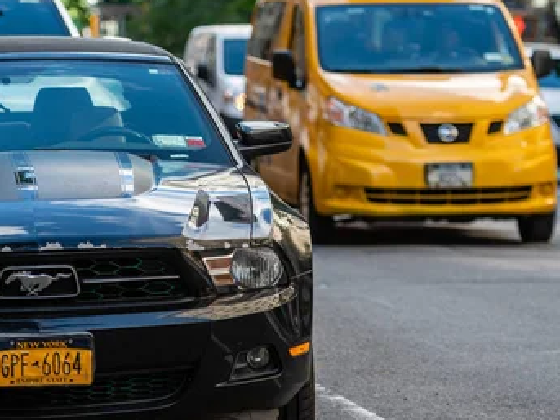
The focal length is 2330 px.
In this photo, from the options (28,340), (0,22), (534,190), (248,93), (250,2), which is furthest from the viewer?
(250,2)

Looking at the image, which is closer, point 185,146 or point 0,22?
point 185,146

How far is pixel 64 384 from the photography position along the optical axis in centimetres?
701

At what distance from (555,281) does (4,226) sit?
7.83 metres

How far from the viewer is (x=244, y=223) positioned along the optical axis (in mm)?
7402

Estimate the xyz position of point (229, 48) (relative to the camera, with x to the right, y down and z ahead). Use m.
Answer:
(-0.68, -2.18, 31.42)

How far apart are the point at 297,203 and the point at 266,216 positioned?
1121 centimetres

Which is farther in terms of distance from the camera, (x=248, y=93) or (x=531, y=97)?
(x=248, y=93)

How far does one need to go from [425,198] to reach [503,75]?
1348 millimetres

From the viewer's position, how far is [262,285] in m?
7.33

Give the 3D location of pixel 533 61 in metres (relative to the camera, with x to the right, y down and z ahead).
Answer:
(2.03, -1.19, 18.83)

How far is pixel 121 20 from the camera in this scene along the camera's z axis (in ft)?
214

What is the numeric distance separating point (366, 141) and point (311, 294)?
32.3 feet

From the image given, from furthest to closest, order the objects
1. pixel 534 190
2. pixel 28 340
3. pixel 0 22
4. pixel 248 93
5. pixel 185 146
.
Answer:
pixel 248 93 > pixel 534 190 > pixel 0 22 > pixel 185 146 > pixel 28 340

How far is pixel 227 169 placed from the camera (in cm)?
805

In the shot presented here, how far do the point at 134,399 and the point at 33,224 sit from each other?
62 centimetres

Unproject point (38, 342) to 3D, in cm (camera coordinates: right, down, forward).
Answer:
(-72, 40, 696)

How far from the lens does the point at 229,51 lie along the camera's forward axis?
31.3 m

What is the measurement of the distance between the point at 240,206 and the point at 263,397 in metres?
0.63

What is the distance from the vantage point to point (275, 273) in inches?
290

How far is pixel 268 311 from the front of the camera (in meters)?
7.28

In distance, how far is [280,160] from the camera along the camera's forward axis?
19.4 m

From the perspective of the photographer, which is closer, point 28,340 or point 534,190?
point 28,340
